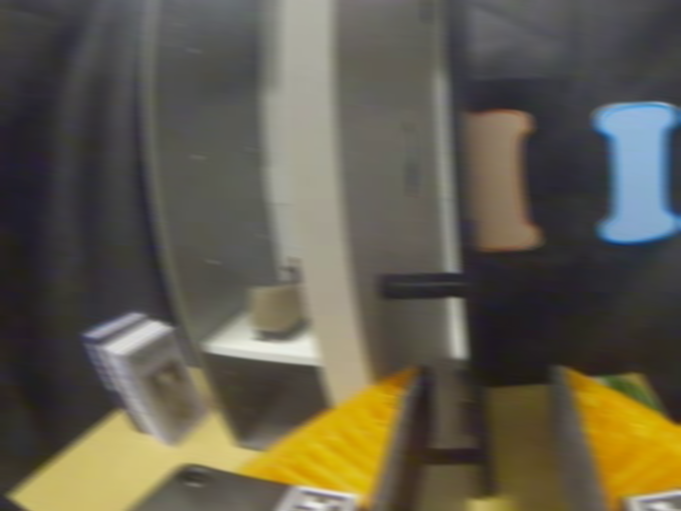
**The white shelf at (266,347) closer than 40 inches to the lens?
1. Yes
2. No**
1

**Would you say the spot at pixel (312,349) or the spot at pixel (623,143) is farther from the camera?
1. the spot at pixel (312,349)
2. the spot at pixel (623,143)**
2

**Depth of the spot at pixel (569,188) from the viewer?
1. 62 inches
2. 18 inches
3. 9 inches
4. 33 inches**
4

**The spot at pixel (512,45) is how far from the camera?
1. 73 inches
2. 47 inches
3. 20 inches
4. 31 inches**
4

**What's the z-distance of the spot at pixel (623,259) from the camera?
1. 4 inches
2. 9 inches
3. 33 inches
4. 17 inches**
3

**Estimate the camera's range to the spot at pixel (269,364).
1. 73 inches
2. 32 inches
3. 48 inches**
2

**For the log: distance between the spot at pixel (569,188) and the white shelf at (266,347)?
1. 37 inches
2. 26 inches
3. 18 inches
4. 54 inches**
2

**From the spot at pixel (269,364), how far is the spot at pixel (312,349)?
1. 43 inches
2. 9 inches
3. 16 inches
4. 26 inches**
2

